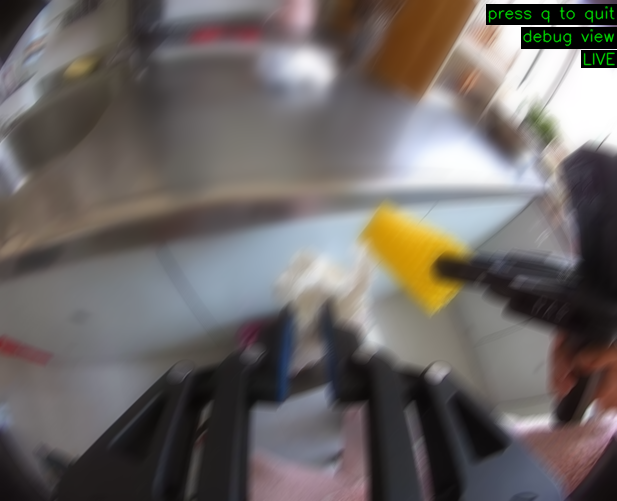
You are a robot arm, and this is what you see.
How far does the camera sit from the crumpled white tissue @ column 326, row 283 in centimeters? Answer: 11.6
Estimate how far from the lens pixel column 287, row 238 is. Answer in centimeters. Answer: 26.4
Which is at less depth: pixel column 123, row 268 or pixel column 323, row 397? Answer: pixel column 123, row 268
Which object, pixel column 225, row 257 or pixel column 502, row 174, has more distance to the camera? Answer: pixel column 502, row 174
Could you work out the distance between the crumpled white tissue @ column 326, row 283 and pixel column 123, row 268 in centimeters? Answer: 22.3
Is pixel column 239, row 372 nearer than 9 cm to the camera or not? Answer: Yes
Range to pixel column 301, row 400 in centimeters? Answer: 75.0
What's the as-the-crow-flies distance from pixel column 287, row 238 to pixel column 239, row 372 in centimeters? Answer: 20.6
